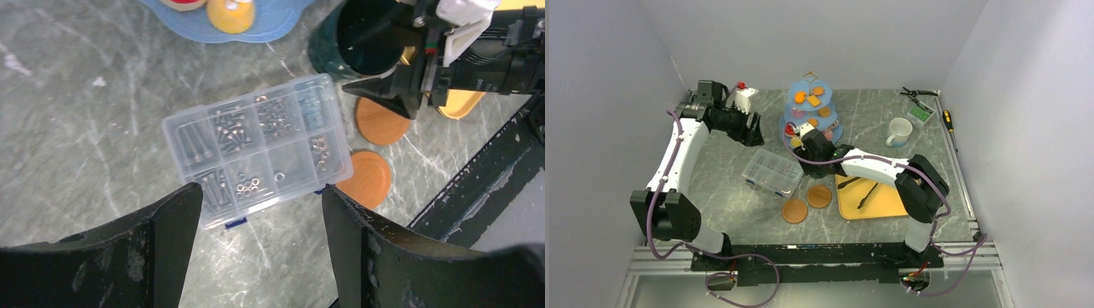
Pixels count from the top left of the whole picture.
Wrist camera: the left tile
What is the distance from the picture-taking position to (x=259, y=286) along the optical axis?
0.39 m

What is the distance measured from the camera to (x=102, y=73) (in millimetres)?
309

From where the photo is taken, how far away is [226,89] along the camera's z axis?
0.34 metres

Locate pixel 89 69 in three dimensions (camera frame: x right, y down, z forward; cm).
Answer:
(-20.2, -9.7, 30.5)

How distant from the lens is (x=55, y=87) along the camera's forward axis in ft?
0.98

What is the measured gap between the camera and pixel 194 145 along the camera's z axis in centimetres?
30.4

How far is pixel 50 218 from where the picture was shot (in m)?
0.31

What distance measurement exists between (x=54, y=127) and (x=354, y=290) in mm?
350

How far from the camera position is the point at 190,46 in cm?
32.8

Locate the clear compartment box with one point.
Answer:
[257,147]

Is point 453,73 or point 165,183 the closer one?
point 453,73

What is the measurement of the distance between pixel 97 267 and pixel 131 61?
1.019 feet

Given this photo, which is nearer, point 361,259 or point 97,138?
point 361,259

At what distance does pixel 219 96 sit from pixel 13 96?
21.6 centimetres

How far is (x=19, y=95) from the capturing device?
29.2 centimetres

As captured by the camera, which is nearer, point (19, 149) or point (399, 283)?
point (399, 283)

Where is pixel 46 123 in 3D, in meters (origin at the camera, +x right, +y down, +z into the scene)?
(-0.247, -0.035, 0.301)
